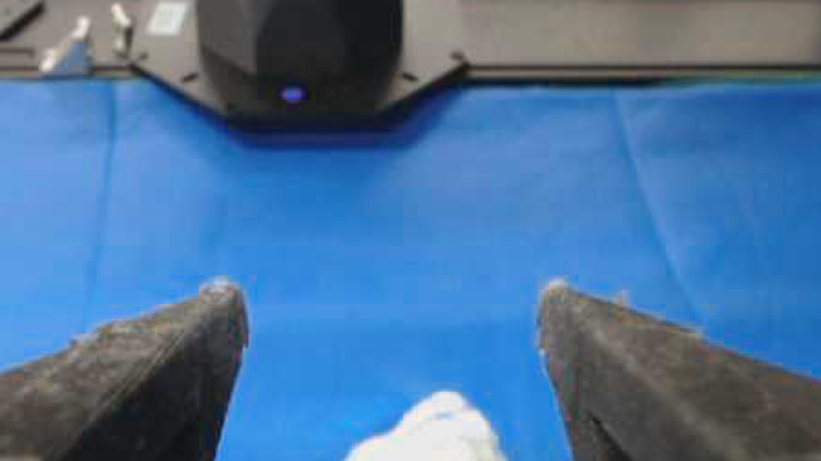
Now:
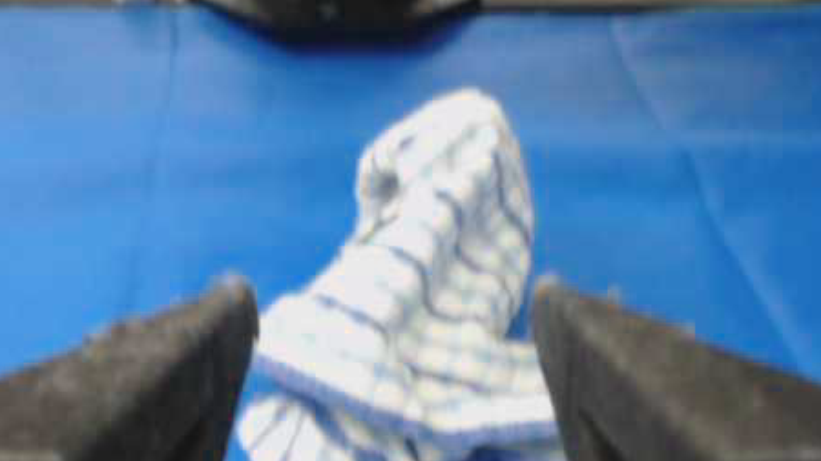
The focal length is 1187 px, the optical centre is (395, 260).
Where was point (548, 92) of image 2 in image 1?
[543, 212]
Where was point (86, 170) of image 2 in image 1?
[5, 356]
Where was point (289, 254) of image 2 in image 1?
out of view
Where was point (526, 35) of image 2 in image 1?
[519, 117]
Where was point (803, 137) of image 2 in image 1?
out of view
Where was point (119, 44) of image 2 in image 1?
[48, 135]
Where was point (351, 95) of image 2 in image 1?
[316, 221]
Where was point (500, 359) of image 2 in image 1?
out of view
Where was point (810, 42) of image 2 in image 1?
out of view
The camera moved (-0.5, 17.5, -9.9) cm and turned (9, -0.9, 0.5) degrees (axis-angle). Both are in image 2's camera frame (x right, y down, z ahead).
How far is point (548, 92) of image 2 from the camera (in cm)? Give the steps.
In image 1: (543, 212)
Lens distortion: small
With the camera's turn undone = (543, 212) rotated by (-9, 0.9, -0.5) degrees = (563, 398)
Disparity in y = 398 − 92 = 306 px
Pixels from centre = 398 − 260 = 138 px
Depth = (focal length × move down − pixels from centre × move ahead) ÷ disparity = (1187 × 17.5 − 138 × (-9.9)) ÷ 306 = (20772.5 − (-1366.2)) ÷ 306 = 22138.7 ÷ 306 = 72.3 cm
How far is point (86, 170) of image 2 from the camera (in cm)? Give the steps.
In image 1: (5, 356)
Lens distortion: small
With the camera's turn undone = (5, 356) rotated by (-9, 0.9, -0.5) degrees = (18, 550)
Disparity in y = 550 − 170 = 380 px
Pixels from centre = 550 − 260 = 290 px
Depth = (focal length × move down − pixels from centre × move ahead) ÷ disparity = (1187 × 17.5 − 290 × (-9.9)) ÷ 380 = (20772.5 − (-2871)) ÷ 380 = 23643.5 ÷ 380 = 62.2 cm
